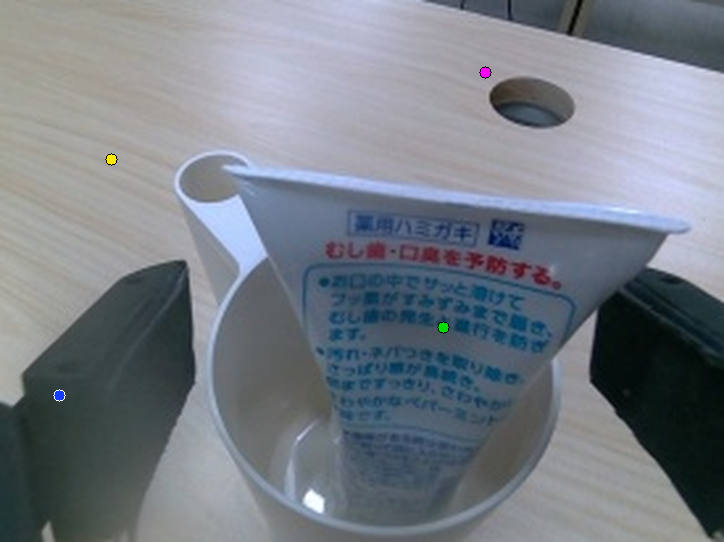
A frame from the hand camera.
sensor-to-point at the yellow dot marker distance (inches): 12
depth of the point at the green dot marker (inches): 4
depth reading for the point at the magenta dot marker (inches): 14
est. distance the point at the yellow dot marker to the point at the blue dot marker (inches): 11
